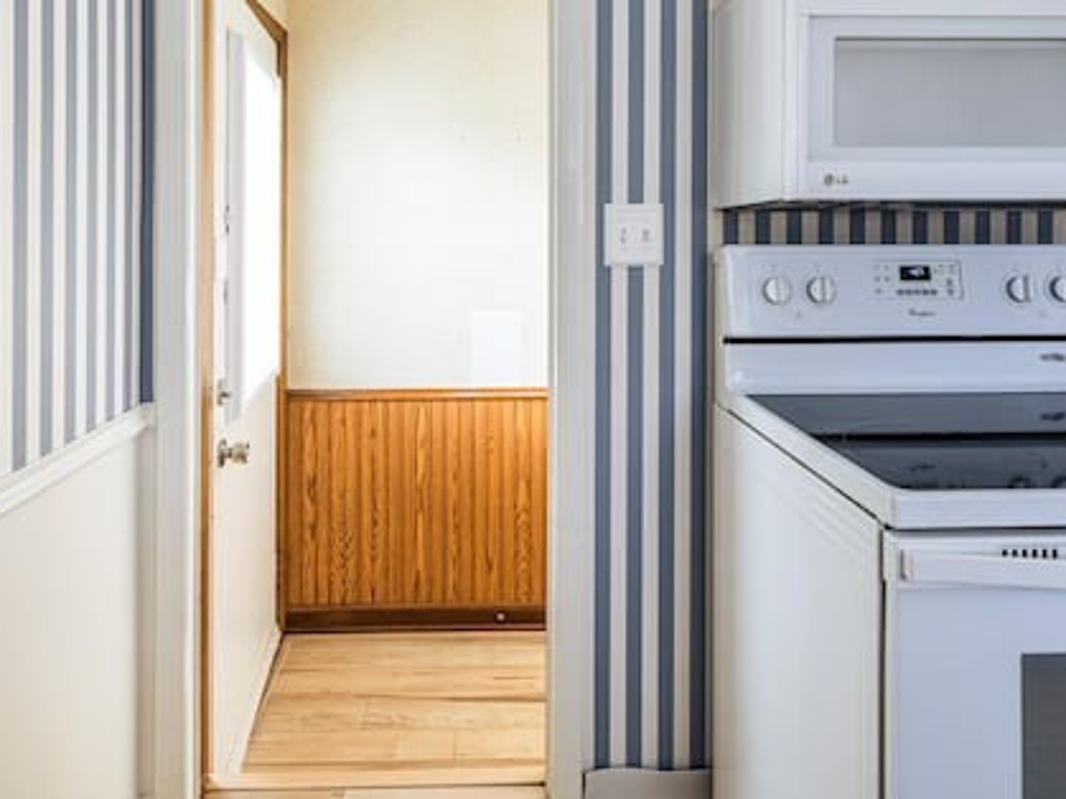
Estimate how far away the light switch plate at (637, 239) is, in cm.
212.1
